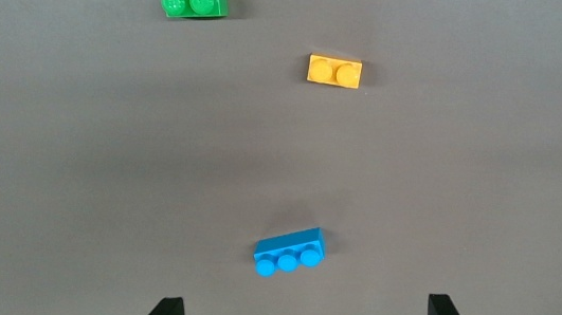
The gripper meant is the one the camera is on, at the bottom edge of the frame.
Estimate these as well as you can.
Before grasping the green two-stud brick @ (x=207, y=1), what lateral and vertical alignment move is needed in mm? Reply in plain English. The move is 130 mm left and 199 mm up.
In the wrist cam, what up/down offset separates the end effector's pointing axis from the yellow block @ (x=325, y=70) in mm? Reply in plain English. It's 126 mm up.
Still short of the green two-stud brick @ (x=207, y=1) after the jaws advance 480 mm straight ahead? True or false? false
